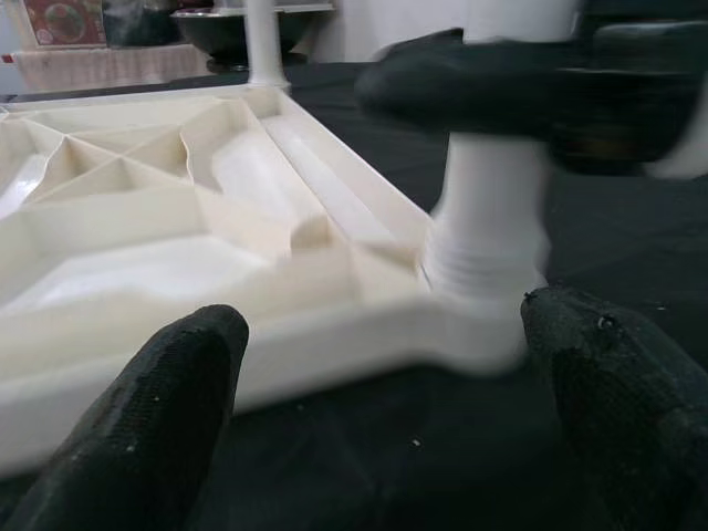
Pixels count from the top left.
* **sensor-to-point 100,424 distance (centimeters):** 6.2
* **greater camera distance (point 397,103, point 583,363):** point 397,103
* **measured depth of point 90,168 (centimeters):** 34.4
